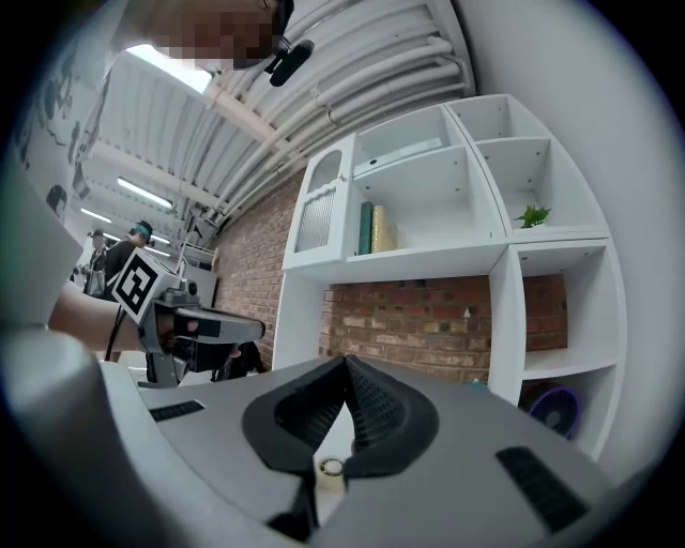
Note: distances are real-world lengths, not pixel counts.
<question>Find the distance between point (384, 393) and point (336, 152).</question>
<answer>approx 90.5 centimetres</answer>
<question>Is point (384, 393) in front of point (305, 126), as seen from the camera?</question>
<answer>yep</answer>
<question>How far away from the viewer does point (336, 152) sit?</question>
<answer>68.3 centimetres.</answer>
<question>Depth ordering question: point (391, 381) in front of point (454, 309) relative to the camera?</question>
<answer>yep</answer>
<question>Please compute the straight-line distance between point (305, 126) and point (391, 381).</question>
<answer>~189.5 centimetres</answer>
